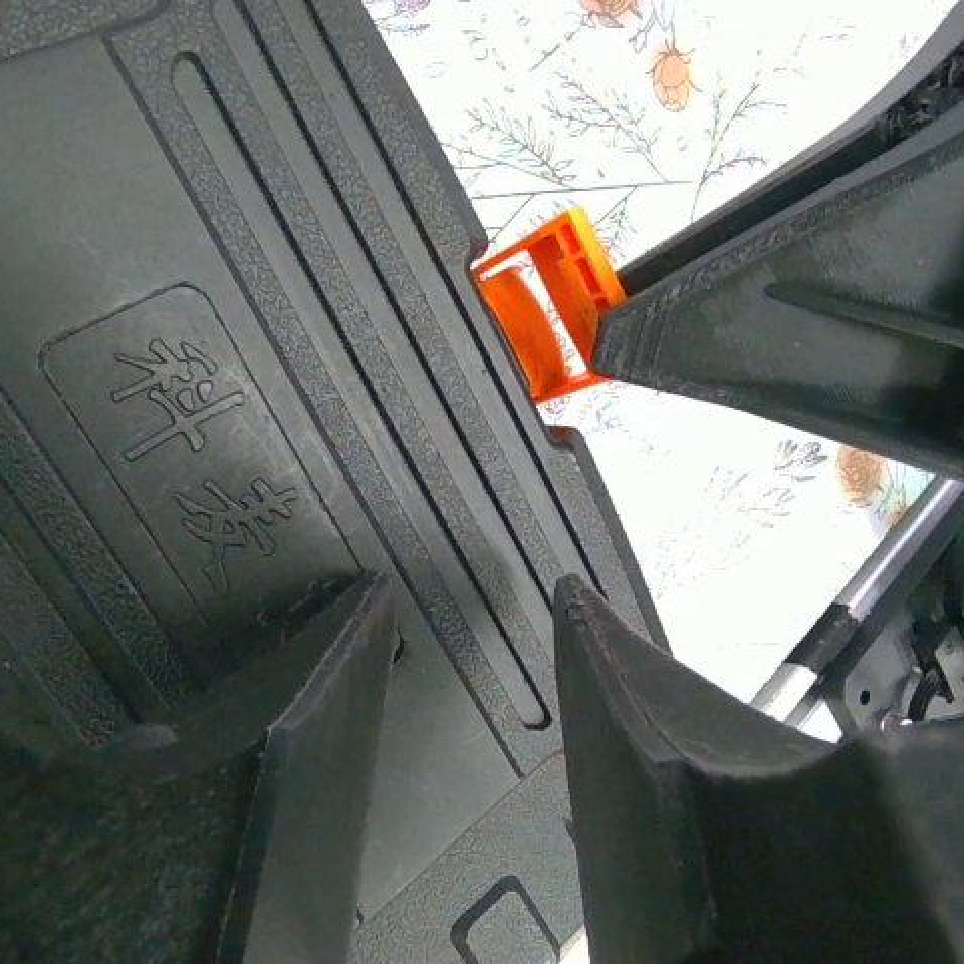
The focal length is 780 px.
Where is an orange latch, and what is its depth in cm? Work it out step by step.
Pixel: (567, 252)
Edges: (527, 237), (596, 382)
Size in the image = sqrt((596 - 527)**2 + (382 - 237)**2) = 161 px
Actual size ~ 3.3 cm
Depth = focal length * actual size / size in the image = 780 * 3.3 / 161 = 16.0 cm
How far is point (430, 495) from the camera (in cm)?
14.9
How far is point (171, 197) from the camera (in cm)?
12.4
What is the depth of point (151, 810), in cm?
4.5
